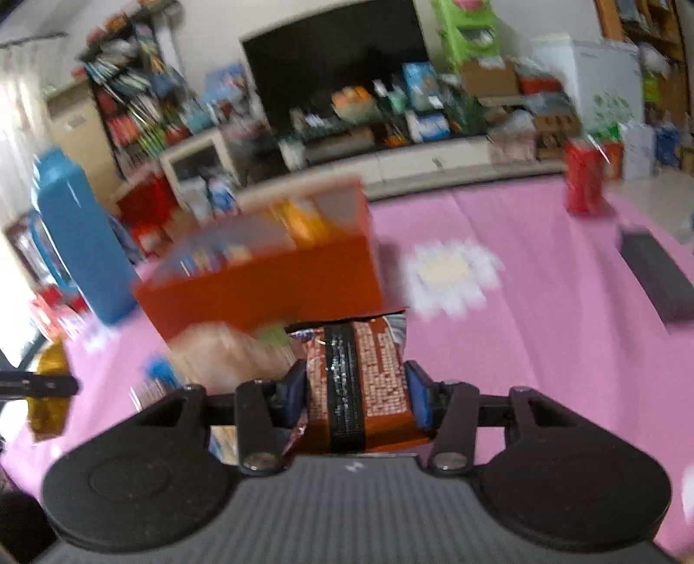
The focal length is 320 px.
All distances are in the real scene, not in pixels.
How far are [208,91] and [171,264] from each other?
2.059 metres

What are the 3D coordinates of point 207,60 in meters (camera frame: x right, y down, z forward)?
(-1.070, -1.627, 1.685)

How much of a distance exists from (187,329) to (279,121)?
66.88 inches

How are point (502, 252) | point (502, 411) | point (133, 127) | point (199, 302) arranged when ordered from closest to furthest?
point (502, 411) → point (199, 302) → point (502, 252) → point (133, 127)

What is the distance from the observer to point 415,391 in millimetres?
114

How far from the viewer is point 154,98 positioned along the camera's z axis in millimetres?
1548

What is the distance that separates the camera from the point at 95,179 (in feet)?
5.461

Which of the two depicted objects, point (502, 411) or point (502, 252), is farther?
point (502, 252)

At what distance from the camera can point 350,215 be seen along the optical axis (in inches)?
16.93

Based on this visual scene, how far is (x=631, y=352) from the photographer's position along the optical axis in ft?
0.651

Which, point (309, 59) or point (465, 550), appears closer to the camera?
point (465, 550)

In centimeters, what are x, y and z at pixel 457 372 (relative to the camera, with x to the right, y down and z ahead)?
(8.1, 6.7, 24.6)

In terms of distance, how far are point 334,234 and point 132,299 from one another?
46.3 cm

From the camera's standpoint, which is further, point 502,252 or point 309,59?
point 309,59

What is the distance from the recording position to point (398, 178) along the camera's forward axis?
5.062ft

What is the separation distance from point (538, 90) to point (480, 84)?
328 millimetres

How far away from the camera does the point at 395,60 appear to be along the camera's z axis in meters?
1.400

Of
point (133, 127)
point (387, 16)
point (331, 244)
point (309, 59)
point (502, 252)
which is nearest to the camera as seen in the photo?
point (331, 244)

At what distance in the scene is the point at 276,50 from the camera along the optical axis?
1418mm

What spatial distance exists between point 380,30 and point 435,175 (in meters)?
0.874

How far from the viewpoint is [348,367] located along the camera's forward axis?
0.128 m

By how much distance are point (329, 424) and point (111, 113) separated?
2.681 m

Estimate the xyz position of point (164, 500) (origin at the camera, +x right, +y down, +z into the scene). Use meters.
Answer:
(-0.033, 0.036, 0.038)
